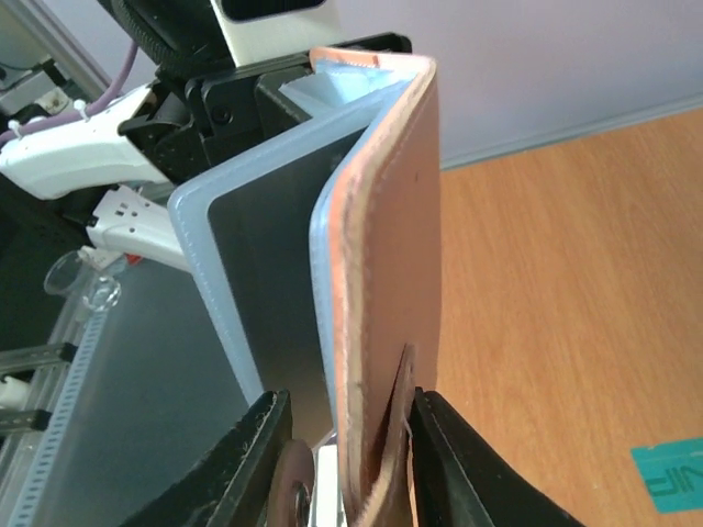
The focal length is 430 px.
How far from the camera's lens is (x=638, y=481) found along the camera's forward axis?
39.1cm

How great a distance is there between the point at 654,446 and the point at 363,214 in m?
0.479

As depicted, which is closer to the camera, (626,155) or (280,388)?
(280,388)

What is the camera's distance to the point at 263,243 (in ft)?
0.283

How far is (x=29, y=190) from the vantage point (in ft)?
1.283

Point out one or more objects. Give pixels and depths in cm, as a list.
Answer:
- dark panel (275, 291): 9.2 cm

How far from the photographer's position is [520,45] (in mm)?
590

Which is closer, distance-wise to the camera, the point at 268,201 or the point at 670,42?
the point at 268,201

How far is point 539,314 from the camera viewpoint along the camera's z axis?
508 mm

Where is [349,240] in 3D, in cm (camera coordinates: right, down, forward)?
(0.0, -0.3, 6.1)

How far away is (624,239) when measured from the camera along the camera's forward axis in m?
0.523

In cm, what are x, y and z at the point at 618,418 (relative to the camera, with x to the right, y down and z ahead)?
(26.8, 15.7, 42.3)

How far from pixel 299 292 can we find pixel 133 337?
72.4 centimetres

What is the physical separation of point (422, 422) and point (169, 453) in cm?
59.7

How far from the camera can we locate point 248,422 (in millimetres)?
76

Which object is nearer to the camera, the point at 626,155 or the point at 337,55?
the point at 337,55

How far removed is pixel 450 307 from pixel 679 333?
24.0 cm

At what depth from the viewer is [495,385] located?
48.1 cm
